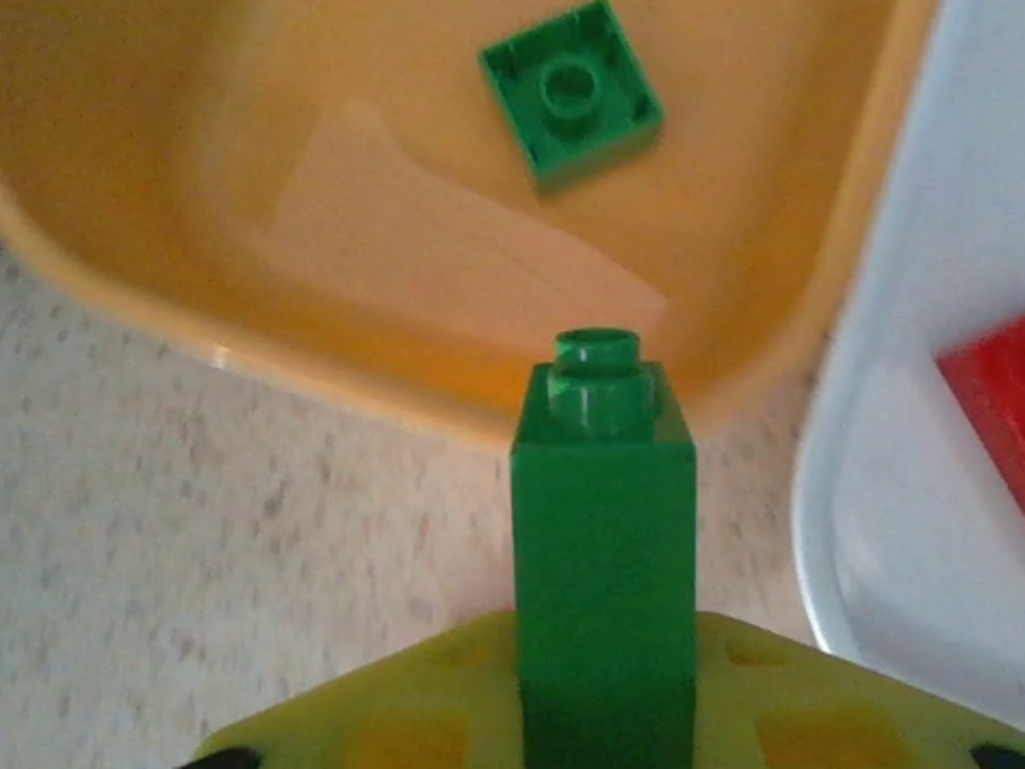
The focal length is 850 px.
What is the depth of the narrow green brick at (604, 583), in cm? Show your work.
Real size ≈ 1.5 cm
Edges: (516, 583), (694, 583)
Apparent size = 694 − 516 = 178 px
Distance from the camera = focal length × real size / apparent size = 850 × 1.5 / 178 = 7.2 cm
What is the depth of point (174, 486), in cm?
20.7
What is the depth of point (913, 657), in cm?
19.5
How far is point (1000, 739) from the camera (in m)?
0.06
